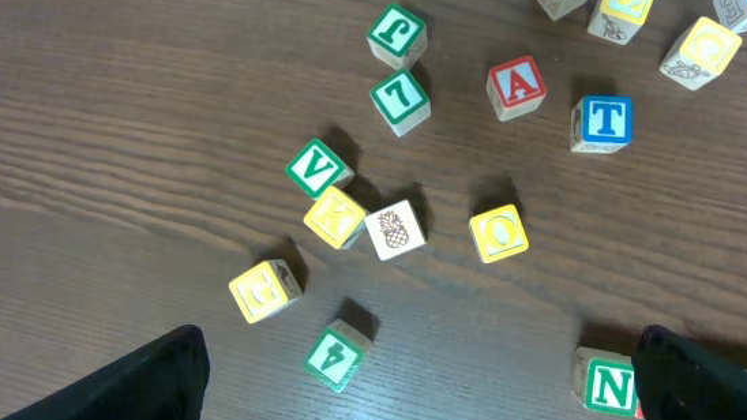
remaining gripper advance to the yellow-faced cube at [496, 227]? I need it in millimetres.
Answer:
168 millimetres
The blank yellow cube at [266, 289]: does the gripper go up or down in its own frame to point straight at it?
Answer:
down
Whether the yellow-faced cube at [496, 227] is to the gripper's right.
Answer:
yes
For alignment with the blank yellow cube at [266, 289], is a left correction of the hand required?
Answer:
yes
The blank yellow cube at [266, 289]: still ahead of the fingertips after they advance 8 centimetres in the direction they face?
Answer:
yes
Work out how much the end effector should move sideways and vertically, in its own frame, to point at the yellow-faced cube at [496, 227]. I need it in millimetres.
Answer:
right by 50 millimetres, down by 66 millimetres
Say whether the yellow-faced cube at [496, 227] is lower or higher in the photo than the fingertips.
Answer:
higher
